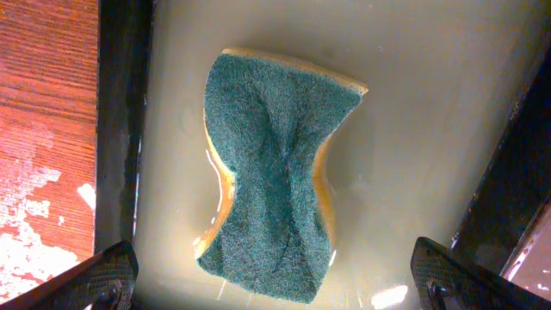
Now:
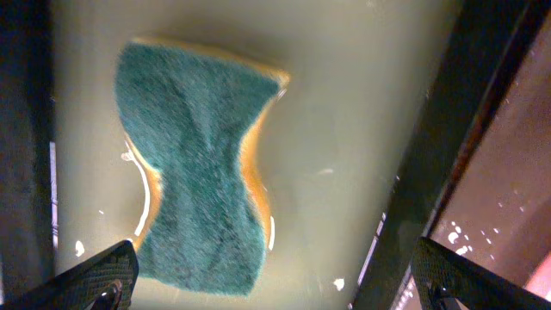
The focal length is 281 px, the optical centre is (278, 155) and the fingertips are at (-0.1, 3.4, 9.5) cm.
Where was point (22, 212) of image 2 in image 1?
[113, 203]
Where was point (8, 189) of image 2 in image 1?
[105, 181]
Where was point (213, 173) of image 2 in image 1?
[284, 179]
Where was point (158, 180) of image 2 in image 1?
[233, 182]
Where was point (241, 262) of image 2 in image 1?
[305, 268]
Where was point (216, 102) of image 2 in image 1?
[296, 110]
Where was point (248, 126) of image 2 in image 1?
[324, 134]
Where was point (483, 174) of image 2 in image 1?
out of view
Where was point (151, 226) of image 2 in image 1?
[222, 226]
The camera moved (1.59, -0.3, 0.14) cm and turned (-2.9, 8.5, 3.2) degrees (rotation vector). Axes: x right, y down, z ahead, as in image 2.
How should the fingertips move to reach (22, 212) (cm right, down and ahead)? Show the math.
Same point in image 1: (113, 203)
Lens distortion: small
Corrected for the turn = (113, 203) rotated by (2.9, -8.5, -3.2) degrees = (56, 204)
Parallax in x = 56 - 22 = 34 px
Pixels from centre = 56 - 278 = -222 px
Depth = (focal length · move right - pixels from centre · move ahead) / parallax = (281 · 1.59 - (-222) · 0.14) / 34 = (446.79 - (-31.08)) / 34 = 477.87 / 34 = 14.1 cm
Right of the camera ≈ -13.0 cm
Down from the camera ≈ 2.9 cm
From the fingertips = (right, down, depth) - fingertips = (-13.0, 2.9, 14.1) - (-0.1, 3.4, 9.5) = (-12.9, -0.5, 4.6) cm
If I closed now, would that point be between the fingertips? no
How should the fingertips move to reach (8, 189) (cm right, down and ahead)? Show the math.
Same point in image 1: (105, 181)
Lens distortion: small
Corrected for the turn = (105, 181) rotated by (2.9, -8.5, -3.2) degrees = (44, 181)
Parallax in x = 44 - 8 = 36 px
Pixels from centre = 44 - 278 = -234 px
Depth = (focal length · move right - pixels from centre · move ahead) / parallax = (281 · 1.59 - (-234) · 0.14) / 36 = (446.79 - (-32.76)) / 36 = 479.55 / 36 = 13.3 cm
Right of the camera ≈ -13.0 cm
Down from the camera ≈ 1.6 cm
From the fingertips = (right, down, depth) - fingertips = (-13.0, 1.6, 13.3) - (-0.1, 3.4, 9.5) = (-12.9, -1.8, 3.8) cm
If I closed now, would that point be between the fingertips? no
